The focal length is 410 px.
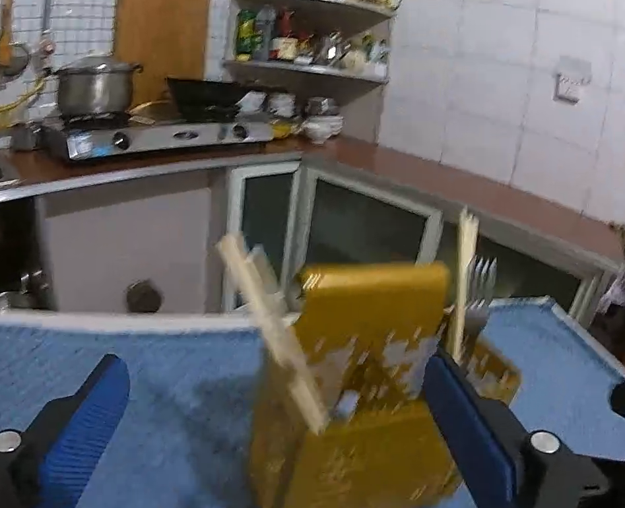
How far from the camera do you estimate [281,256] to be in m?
1.58

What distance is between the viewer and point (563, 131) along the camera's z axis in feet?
4.31

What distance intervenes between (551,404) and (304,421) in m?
0.36

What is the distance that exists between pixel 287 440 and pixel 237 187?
1138 mm

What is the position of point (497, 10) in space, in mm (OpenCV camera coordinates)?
(783, -982, 1332)

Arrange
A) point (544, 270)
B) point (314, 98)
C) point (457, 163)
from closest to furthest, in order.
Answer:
point (544, 270) < point (457, 163) < point (314, 98)

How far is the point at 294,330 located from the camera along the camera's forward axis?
0.772 ft

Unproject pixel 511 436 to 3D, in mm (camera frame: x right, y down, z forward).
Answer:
(44, 39, 74)

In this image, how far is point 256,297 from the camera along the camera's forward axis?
0.21 meters

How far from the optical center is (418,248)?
1.23 meters

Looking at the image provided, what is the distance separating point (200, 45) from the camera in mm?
1531

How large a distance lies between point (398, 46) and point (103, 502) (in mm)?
1912

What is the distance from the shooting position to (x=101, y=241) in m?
1.01

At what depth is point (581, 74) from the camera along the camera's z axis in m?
1.19

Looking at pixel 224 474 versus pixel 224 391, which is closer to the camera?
pixel 224 474

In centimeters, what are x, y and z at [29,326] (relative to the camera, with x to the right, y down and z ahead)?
(-30.3, 8.0, 35.8)

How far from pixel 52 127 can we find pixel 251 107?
3.020ft

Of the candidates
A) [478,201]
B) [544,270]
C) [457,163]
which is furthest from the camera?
[457,163]

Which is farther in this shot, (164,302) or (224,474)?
(164,302)

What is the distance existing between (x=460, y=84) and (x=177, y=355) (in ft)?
5.28

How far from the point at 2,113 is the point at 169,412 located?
128.7cm

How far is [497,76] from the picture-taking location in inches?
56.20

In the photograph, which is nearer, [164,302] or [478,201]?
[478,201]
